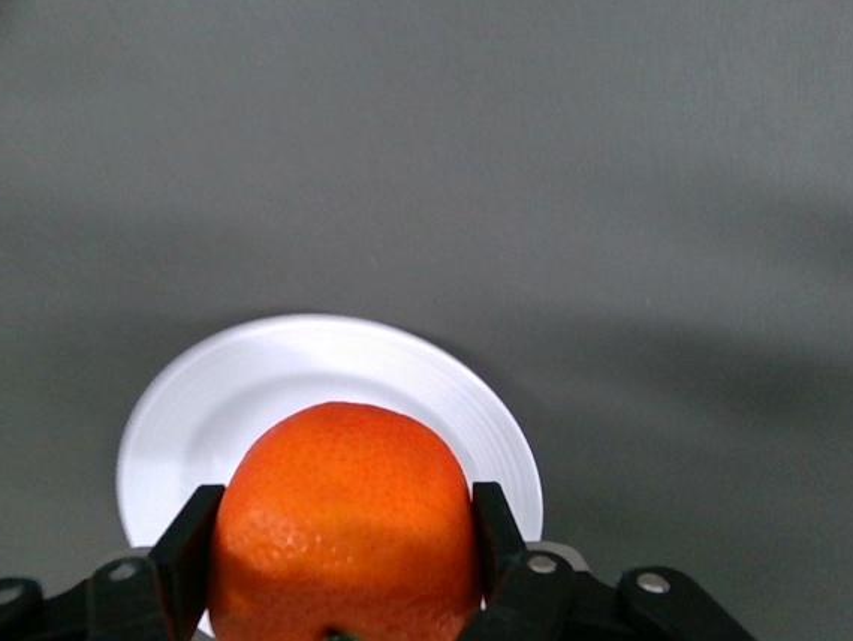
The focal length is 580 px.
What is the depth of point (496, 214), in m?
0.282
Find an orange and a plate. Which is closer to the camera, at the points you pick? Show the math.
Orange: pixel (344, 542), depth ≈ 11.8 cm
Plate: pixel (261, 370), depth ≈ 29.6 cm
Compare the depths: 11.8 < 29.6
Answer: orange
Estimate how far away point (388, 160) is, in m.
0.277
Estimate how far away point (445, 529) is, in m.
0.126
